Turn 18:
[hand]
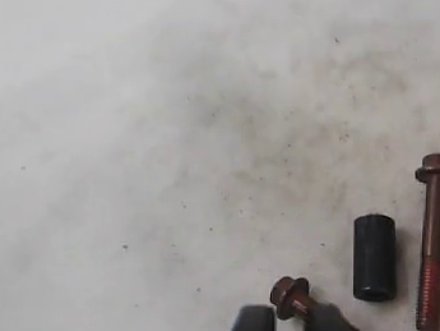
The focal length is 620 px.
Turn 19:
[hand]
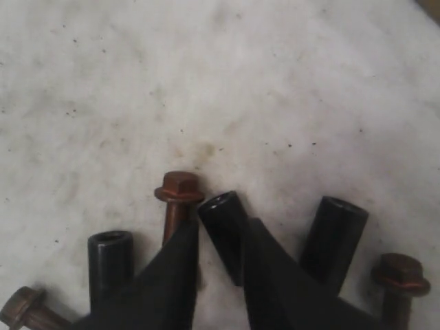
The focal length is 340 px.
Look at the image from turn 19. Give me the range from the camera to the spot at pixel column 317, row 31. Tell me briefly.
The spot at pixel column 317, row 31 sits about 5.4 in away.
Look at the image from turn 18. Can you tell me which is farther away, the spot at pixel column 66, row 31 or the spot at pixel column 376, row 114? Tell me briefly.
The more distant is the spot at pixel column 66, row 31.
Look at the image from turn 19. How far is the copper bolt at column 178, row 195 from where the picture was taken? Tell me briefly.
Somewhere near 5.1 in.
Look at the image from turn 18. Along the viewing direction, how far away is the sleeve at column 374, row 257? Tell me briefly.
Roughly 9.9 in from the viewpoint.
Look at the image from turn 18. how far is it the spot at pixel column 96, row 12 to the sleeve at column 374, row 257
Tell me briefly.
They're about 12.5 in apart.
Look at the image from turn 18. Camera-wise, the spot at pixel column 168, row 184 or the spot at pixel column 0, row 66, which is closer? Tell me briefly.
The spot at pixel column 168, row 184 is the nearer one.
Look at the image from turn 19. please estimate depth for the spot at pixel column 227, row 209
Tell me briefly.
Maybe 5.0 in.
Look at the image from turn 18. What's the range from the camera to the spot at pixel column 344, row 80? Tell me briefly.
It's 12.8 in away.
